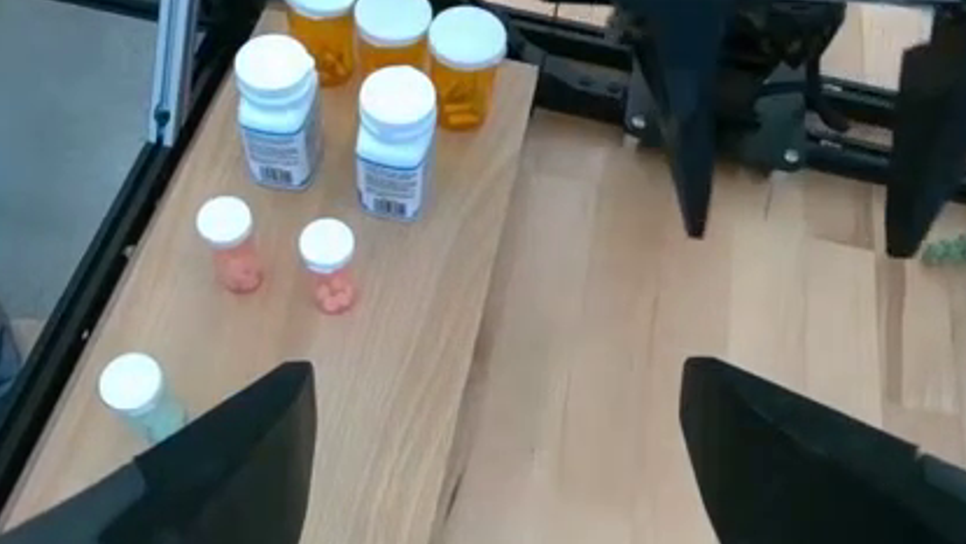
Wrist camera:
* **depth to the bottle near [278, 129]:** 15.9 in
* **the white cap near [393, 10] height off gripper centerline, wrist view:** 1.5 in up
* **lateral correction for the white cap near [393, 10]:** left
* **the bottle near [278, 129] offset left or right:** 3.7 in left
